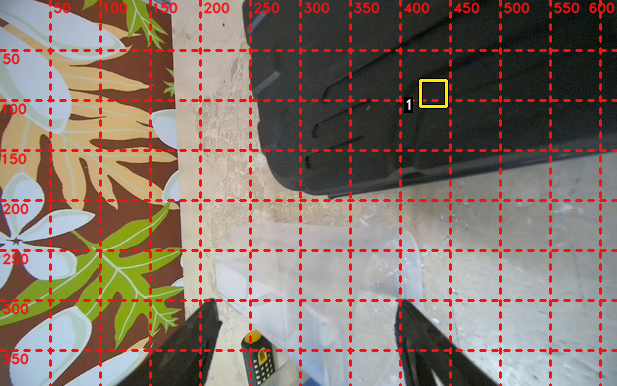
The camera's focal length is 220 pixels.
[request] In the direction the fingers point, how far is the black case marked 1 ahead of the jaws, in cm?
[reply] 1.4 cm
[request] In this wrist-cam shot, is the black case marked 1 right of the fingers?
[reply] yes
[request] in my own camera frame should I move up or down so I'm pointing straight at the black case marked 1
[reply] up
